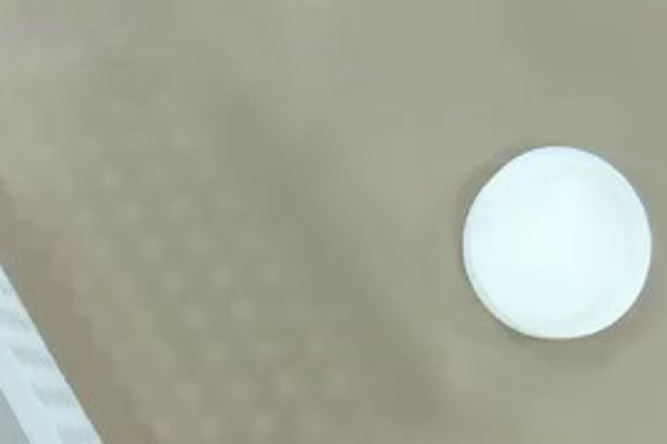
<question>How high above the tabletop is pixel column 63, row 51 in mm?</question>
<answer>0 mm</answer>
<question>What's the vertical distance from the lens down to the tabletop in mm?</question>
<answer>251 mm</answer>
